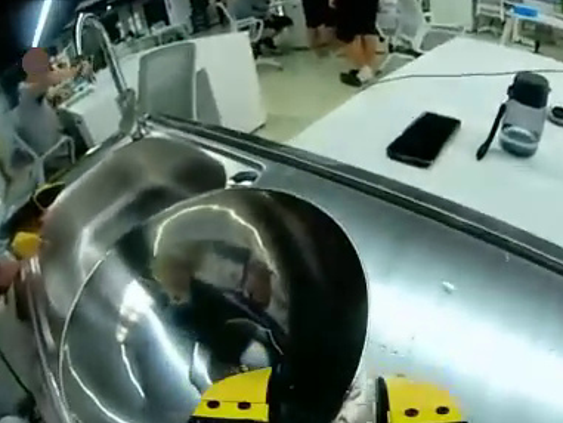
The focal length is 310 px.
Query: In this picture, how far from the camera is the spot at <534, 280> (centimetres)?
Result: Estimated at 20.6 cm.
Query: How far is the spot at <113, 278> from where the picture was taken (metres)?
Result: That's 0.186 m.
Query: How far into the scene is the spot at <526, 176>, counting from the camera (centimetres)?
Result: It's about 37.3 cm away.
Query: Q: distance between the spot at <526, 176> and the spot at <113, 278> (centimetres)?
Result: The distance is about 53.5 cm.
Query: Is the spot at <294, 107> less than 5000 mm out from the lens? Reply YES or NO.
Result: YES
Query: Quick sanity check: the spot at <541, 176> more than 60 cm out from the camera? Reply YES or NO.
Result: NO
